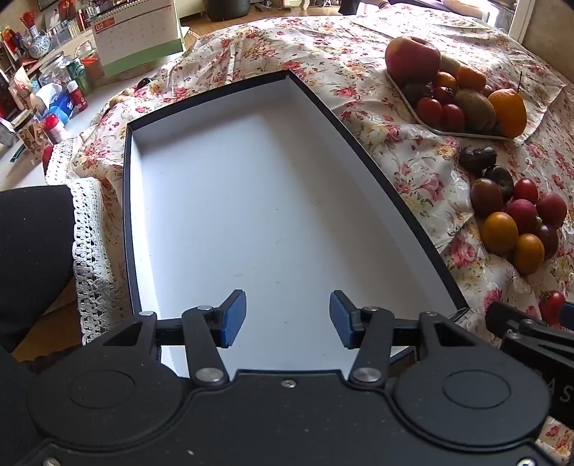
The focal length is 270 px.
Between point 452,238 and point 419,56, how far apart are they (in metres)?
0.220

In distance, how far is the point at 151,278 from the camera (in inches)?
8.06

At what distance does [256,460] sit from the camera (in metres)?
0.036

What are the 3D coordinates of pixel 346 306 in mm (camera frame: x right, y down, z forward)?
(24, 30, 107)

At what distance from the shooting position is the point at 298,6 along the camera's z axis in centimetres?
173.1

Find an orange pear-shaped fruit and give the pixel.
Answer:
(509,111)

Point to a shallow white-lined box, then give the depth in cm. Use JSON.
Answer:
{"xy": [250, 200], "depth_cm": 23.9}

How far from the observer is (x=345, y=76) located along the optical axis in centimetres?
29.6

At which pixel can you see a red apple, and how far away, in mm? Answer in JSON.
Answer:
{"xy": [412, 59], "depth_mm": 244}

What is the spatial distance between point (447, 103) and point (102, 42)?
0.816m

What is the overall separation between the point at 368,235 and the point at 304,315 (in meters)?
0.083

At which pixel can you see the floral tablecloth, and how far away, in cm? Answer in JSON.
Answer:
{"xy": [358, 64], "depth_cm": 30.7}

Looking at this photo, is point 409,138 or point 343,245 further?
point 409,138

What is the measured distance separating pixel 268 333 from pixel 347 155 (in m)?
0.166

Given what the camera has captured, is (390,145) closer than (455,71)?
Yes

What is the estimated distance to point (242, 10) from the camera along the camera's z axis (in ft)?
5.194

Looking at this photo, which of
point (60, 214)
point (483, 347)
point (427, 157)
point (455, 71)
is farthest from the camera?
point (455, 71)

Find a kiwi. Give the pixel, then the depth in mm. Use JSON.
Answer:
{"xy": [475, 107], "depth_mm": 234}

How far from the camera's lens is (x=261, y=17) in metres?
1.612

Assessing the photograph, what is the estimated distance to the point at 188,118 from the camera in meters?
0.283

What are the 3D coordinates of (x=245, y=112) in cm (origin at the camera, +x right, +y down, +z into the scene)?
(-5.3, -14.7, 29.9)

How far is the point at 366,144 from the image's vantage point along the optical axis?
0.790ft

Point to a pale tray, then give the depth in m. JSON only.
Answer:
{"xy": [462, 134], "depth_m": 0.248}
